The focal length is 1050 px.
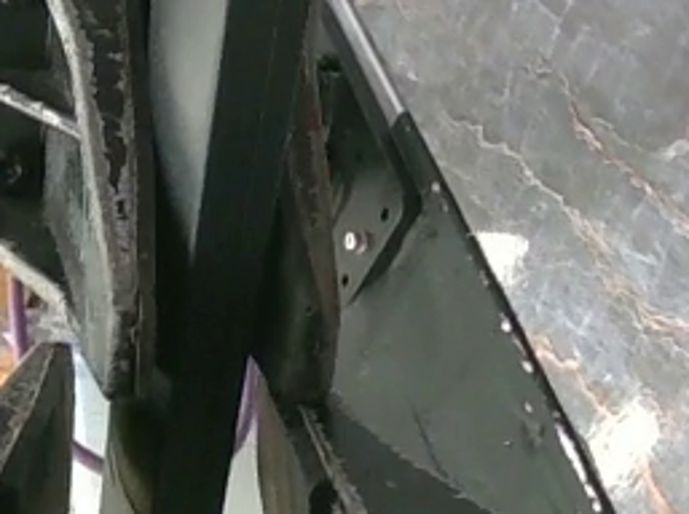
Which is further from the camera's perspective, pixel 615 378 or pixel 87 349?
pixel 615 378

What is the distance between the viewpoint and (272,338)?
11.9 cm

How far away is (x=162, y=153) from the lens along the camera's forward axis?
0.12m

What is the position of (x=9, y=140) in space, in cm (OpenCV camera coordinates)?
(-5.5, -1.9, 16.7)

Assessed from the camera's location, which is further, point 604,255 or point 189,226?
point 604,255

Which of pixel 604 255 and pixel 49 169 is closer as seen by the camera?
pixel 49 169

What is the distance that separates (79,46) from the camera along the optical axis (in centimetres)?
12.3

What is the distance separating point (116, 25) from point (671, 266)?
0.761 feet

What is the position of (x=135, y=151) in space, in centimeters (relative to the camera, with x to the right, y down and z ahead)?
(-2.4, -1.2, 11.7)

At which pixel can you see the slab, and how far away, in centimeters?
(231, 44), 10.4 centimeters

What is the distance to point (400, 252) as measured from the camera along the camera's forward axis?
0.45 metres

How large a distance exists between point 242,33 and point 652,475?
0.25 m

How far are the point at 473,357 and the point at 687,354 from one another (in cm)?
9.7

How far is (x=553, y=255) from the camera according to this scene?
367 mm

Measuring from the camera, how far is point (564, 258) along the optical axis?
362 millimetres

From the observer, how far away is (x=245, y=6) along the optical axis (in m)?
0.10

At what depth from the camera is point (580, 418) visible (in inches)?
13.64

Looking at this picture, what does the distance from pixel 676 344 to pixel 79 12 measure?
0.23m
